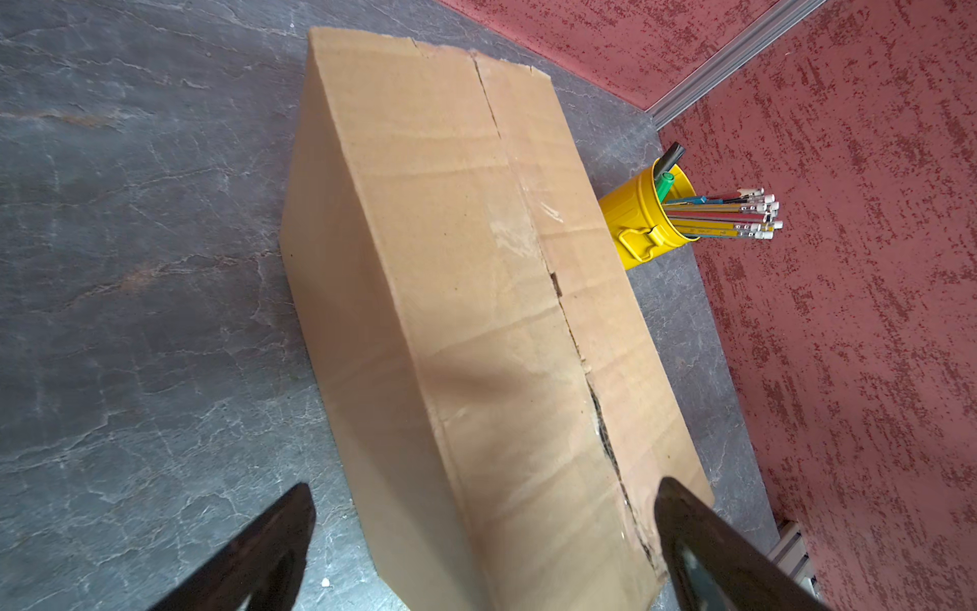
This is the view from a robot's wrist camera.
distance camera to the box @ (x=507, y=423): 0.119 meters
jaw alignment to the box: 0.009 meters right, 0.000 meters up
